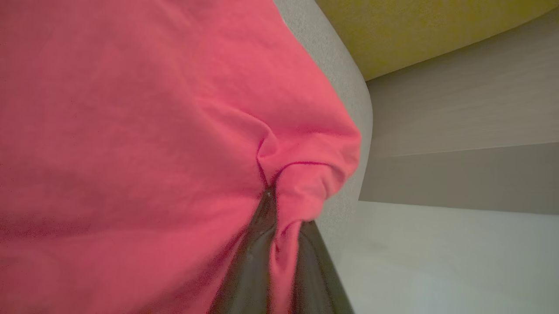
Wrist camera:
Could you check which is nearer to the camera, the spot at (x=401, y=171) or the beige wall at (x=458, y=118)? The beige wall at (x=458, y=118)
How far off is the spot at (x=371, y=78) from whoever took this picture (centimetres)? 43.3 cm
Q: distance between the beige wall at (x=458, y=118) and the spot at (x=401, y=171) (centimetres)? 11.4 cm
whats closer to the camera the spot at (x=402, y=99) or the spot at (x=470, y=115) The spot at (x=470, y=115)
Distance of the spot at (x=516, y=160) relative to the spot at (x=402, y=99) (centimetres)? 19.5 cm
Find the distance between the spot at (x=472, y=105) and the spot at (x=374, y=27). Report lengths in centimetres. 19.0 cm
I'd like to know which is nearer the camera: the spot at (x=516, y=160) or the spot at (x=374, y=27). The spot at (x=516, y=160)
